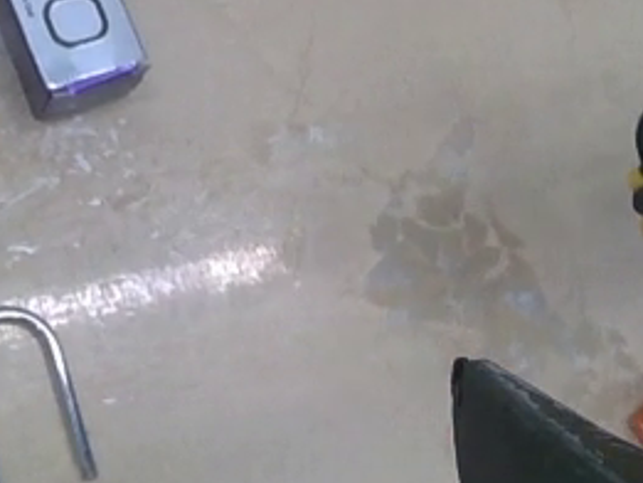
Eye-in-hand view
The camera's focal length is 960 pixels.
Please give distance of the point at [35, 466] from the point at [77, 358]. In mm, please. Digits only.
48
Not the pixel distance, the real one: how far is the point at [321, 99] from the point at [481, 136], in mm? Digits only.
93
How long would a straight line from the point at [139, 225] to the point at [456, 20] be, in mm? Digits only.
214
